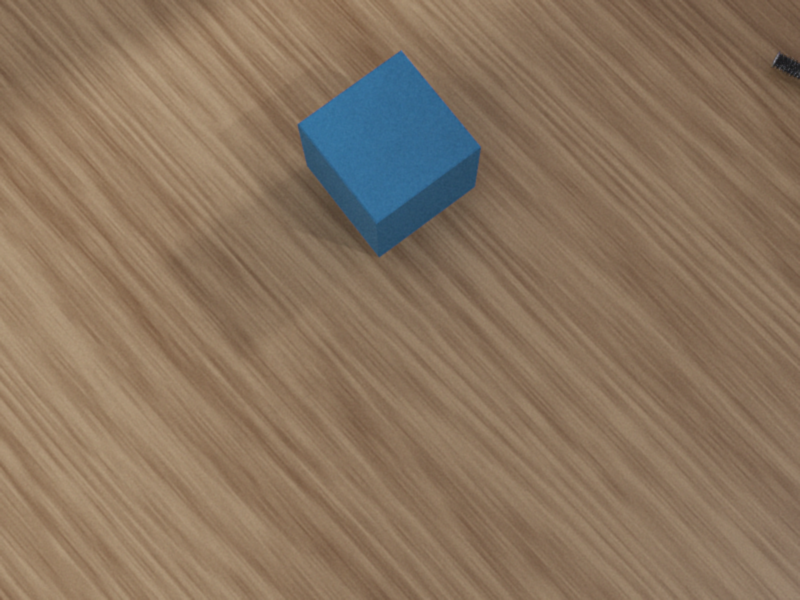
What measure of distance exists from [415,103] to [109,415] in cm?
10.6

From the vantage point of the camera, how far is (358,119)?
30.9 centimetres

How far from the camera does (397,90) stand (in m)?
0.310

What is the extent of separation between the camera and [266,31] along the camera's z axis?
34.7cm

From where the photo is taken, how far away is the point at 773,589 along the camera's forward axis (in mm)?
313

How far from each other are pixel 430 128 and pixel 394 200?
0.019 metres

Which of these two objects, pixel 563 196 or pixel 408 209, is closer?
pixel 408 209

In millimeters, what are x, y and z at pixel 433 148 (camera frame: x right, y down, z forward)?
(8, -35, 307)

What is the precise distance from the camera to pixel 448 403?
1.063ft

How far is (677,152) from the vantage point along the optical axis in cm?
33.8

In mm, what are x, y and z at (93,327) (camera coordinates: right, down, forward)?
(-76, 7, 329)

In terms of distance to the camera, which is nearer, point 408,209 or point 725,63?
point 408,209

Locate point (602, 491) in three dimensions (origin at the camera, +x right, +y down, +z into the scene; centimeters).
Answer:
(4.9, 4.6, 31.9)

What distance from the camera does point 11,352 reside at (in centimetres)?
32.8

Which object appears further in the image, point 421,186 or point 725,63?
point 725,63

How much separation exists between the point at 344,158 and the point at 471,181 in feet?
0.125

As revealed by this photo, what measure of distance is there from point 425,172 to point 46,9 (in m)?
0.117

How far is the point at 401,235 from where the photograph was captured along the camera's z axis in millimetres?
328

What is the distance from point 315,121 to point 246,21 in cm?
5.4

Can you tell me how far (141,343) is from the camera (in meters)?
0.328

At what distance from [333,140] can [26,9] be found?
100mm
